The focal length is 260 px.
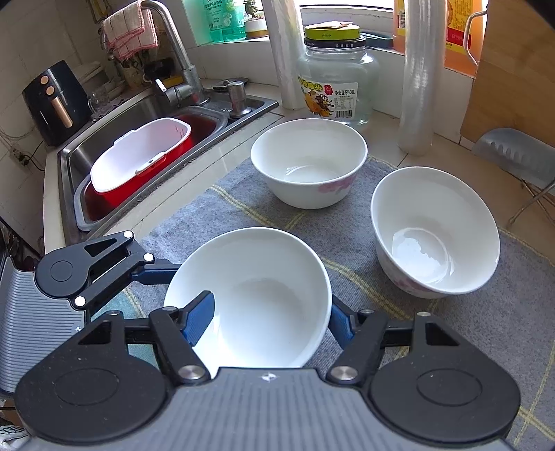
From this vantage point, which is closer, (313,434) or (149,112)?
(313,434)

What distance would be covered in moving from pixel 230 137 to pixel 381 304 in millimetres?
314

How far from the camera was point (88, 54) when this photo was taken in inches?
33.17

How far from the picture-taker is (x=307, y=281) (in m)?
0.143

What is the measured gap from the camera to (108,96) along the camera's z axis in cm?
69.3

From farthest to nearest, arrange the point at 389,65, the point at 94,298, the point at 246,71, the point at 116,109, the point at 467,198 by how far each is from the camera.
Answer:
the point at 116,109 → the point at 246,71 → the point at 389,65 → the point at 467,198 → the point at 94,298

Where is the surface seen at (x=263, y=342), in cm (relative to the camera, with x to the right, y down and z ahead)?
(-0.3, 6.3, 14.6)

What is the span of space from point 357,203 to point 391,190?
0.192 feet

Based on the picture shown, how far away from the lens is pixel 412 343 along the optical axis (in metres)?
0.066

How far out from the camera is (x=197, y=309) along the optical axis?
109 mm

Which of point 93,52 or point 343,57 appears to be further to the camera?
point 93,52

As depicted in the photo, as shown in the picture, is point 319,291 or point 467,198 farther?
point 467,198

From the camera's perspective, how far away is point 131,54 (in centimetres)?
41.9

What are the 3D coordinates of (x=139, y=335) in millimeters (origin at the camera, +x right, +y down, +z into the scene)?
(-47, 36, 81)

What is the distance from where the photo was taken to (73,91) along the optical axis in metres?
0.623

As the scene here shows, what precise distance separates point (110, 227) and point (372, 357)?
13.72 inches

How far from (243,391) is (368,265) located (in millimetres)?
173

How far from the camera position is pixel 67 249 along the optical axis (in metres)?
0.141

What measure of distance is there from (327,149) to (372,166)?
56mm

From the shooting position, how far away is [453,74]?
21.6cm

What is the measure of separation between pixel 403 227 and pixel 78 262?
257mm

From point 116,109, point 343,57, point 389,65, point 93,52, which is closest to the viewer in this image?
point 343,57

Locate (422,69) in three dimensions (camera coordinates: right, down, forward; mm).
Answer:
(163, -178, 194)
